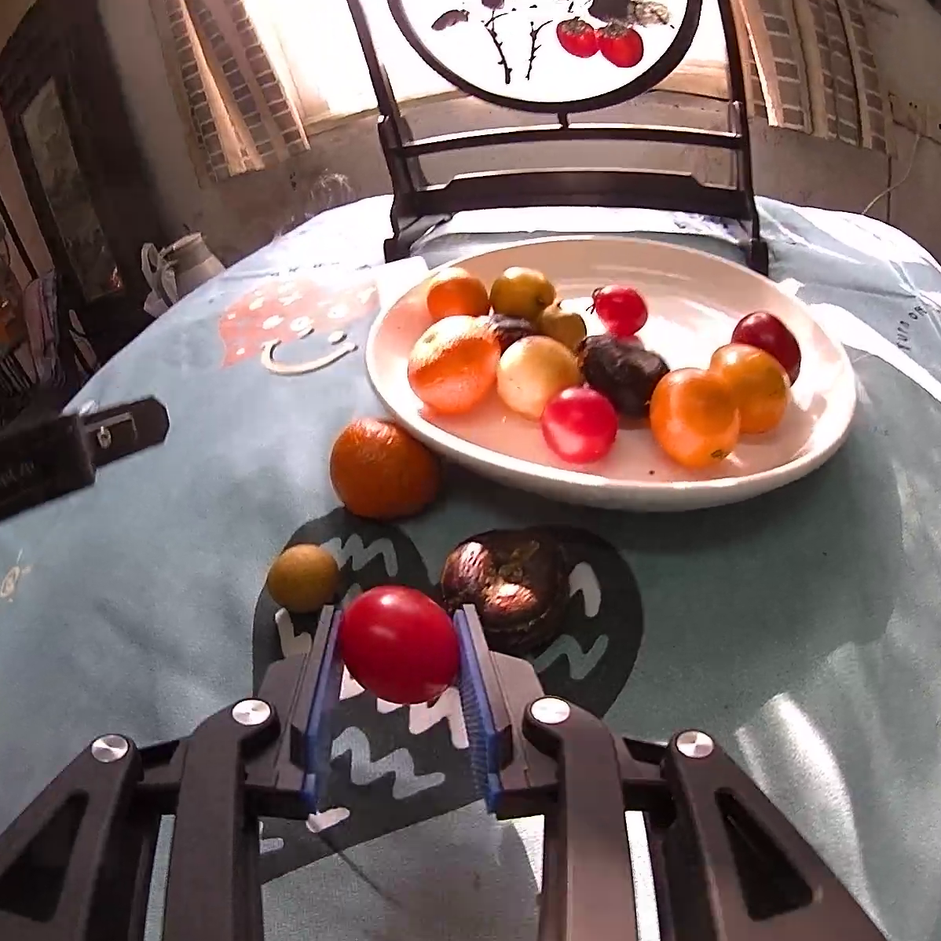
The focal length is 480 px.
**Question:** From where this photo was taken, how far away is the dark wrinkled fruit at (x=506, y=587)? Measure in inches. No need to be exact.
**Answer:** 6 in from the camera.

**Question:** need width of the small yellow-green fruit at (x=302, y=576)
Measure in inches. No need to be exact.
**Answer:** 1 in

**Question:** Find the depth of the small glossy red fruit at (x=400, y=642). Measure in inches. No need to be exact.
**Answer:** Somewhere near 4 in.

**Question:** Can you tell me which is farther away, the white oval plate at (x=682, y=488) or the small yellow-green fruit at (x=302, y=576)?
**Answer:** The small yellow-green fruit is more distant.

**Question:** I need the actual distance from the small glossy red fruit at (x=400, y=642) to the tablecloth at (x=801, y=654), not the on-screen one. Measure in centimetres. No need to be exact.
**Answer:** 13 cm or so.

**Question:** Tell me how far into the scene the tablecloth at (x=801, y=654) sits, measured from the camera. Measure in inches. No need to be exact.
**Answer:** 4 in from the camera.

